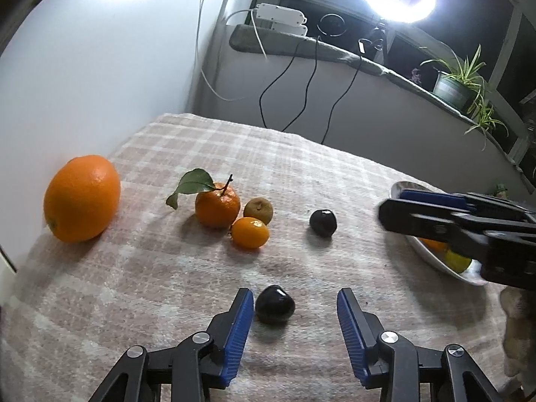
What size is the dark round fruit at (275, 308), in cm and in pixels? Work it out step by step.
Actual size ~ 2.4 cm
Opposite edges: (260, 293), (287, 320)
Size in the image = sqrt((287 - 260)**2 + (320 - 293)**2) = 38 px
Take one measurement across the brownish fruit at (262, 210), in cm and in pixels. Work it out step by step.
Actual size ~ 2.5 cm
Opposite edges: (245, 204), (273, 214)
Size in the image = sqrt((273 - 245)**2 + (214 - 204)**2) = 30 px
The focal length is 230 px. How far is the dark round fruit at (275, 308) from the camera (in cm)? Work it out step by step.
Depth = focal length * actual size / size in the image = 230 * 2.4 / 38 = 14.5 cm
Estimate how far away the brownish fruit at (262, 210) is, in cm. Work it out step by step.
Depth = focal length * actual size / size in the image = 230 * 2.5 / 30 = 19.2 cm
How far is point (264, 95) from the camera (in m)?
0.531
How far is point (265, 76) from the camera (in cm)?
49.6
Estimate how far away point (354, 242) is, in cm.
22.3
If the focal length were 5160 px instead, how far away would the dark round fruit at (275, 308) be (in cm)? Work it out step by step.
Depth = focal length * actual size / size in the image = 5160 * 2.4 / 38 = 325.9 cm
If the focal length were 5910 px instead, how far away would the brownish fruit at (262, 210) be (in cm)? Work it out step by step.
Depth = focal length * actual size / size in the image = 5910 * 2.5 / 30 = 492.5 cm
